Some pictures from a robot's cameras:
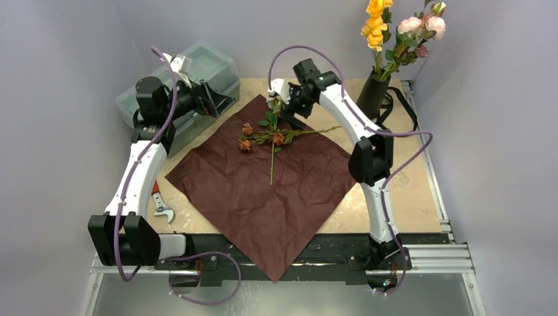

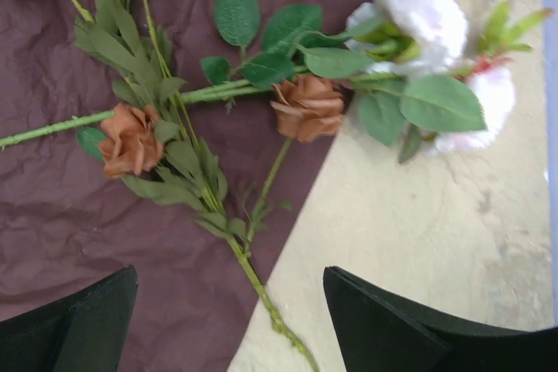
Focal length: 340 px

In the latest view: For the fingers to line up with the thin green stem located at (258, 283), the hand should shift 2.3 centimeters right.
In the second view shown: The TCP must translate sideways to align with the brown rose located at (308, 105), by 4.7 centimeters right.
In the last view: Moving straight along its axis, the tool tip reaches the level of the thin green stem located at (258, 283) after 7.3 centimeters.
